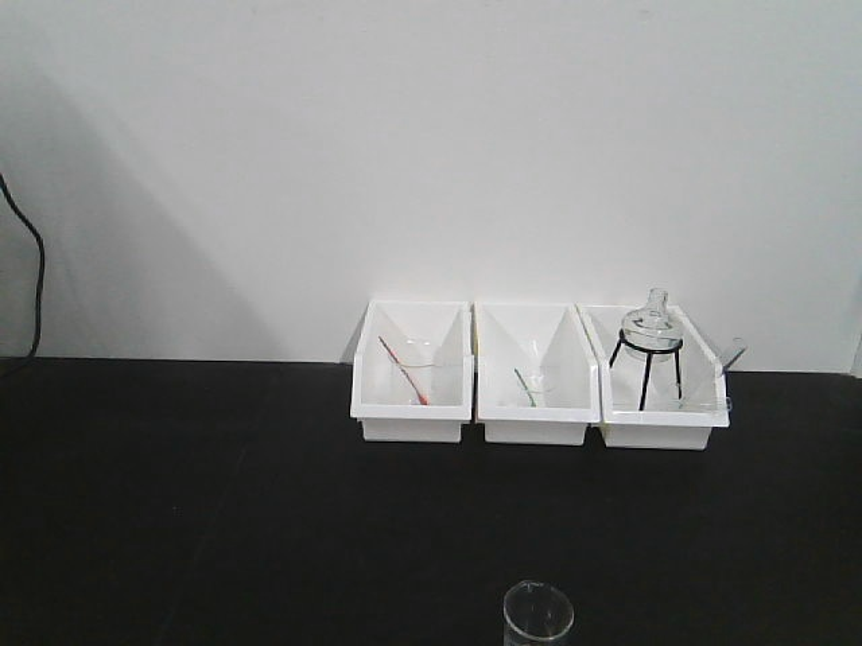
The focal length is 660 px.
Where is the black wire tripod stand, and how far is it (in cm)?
(676, 350), 94.5 cm
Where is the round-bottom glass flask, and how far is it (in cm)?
(651, 331), 90.1 cm
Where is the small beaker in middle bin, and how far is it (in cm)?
(529, 386), 97.9 cm
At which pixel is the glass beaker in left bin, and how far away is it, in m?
(414, 360), 1.041 m
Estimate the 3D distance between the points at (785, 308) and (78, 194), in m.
1.077
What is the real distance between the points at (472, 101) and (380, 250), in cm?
25.3
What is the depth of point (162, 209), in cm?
99.0
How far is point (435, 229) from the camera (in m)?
0.984
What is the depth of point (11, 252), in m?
1.013
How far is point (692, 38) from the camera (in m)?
0.867
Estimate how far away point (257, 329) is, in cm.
105.3
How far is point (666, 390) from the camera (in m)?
0.998
